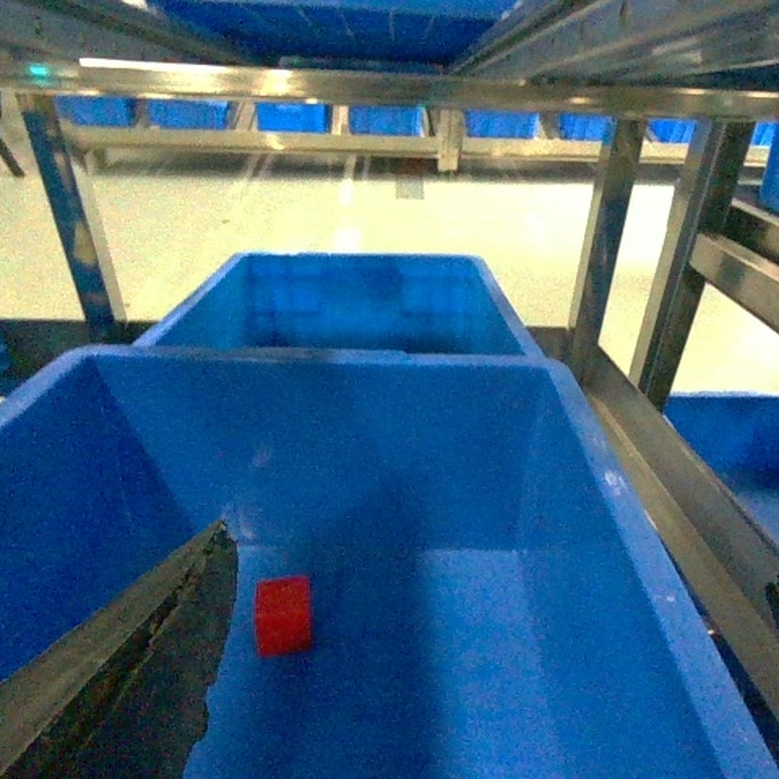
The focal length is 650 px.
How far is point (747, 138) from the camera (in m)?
0.74
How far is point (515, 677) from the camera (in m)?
0.43
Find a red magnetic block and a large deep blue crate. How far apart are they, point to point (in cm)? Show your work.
Red magnetic block: pixel (281, 601), depth: about 43.5 cm
Large deep blue crate: pixel (508, 628), depth: about 46.9 cm
Difference across the image: about 15.8 cm
Depth difference = 46.9 - 43.5 = 3.4 cm
Straight-line distance = sqrt(difference across the image^2 + depth difference^2) = sqrt(15.8^2 + 3.4^2) = 16.2 cm
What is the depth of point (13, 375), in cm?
87.5
